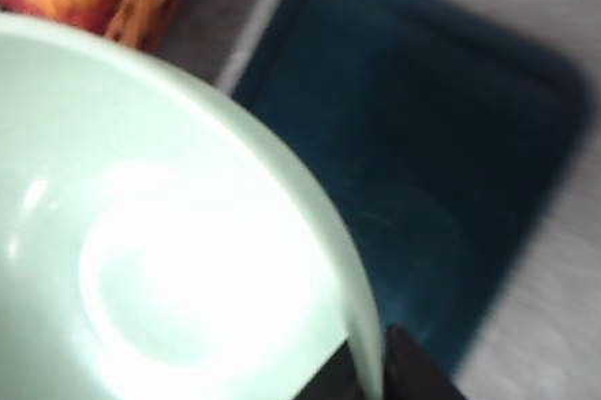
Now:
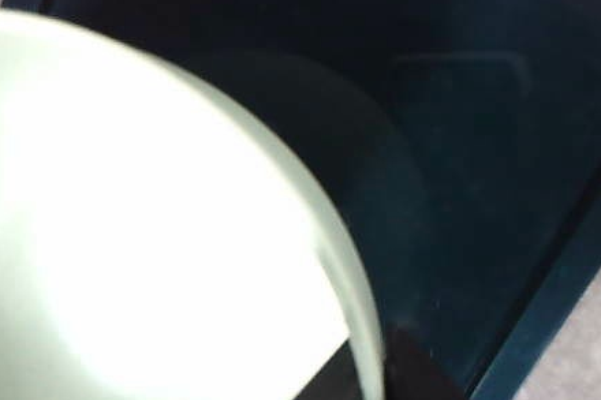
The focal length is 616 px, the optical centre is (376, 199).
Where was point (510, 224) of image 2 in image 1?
[486, 212]
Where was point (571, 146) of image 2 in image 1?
[517, 170]
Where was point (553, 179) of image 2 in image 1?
[509, 187]
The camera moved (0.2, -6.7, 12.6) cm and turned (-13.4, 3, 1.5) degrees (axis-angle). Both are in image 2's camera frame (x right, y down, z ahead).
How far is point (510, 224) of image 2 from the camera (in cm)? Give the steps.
Same point in image 1: (486, 212)
Lens distortion: small
With the camera's turn undone = (486, 212) rotated by (13.4, -3, -1.5) degrees = (453, 64)
Disparity in y = 64 - 224 = -160 px
Pixels from centre = 64 - 199 = -135 px
Depth = (focal length · move down - pixels from centre · move ahead) / disparity = (616 · (-6.7) - (-135) · 12.6) / (-160) = (-4127.2 - (-1701)) / (-160) = -2426.2 / (-160) = 15.2 cm
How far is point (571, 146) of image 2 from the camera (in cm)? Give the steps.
Same point in image 1: (517, 170)
Lens distortion: small
With the camera's turn undone = (517, 170) rotated by (13.4, -3, -1.5) degrees = (485, 19)
Disparity in y = 19 - 146 = -127 px
Pixels from centre = 19 - 199 = -180 px
Depth = (focal length · move down - pixels from centre · move ahead) / disparity = (616 · (-6.7) - (-180) · 12.6) / (-127) = (-4127.2 - (-2268)) / (-127) = -1859.2 / (-127) = 14.6 cm
